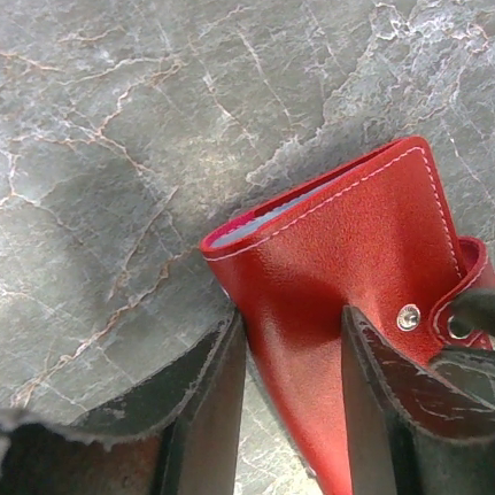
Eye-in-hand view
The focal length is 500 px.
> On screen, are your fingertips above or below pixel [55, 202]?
below
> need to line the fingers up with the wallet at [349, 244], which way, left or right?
right
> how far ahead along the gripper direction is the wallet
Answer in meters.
0.012 metres
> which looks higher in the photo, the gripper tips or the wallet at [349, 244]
the wallet at [349, 244]
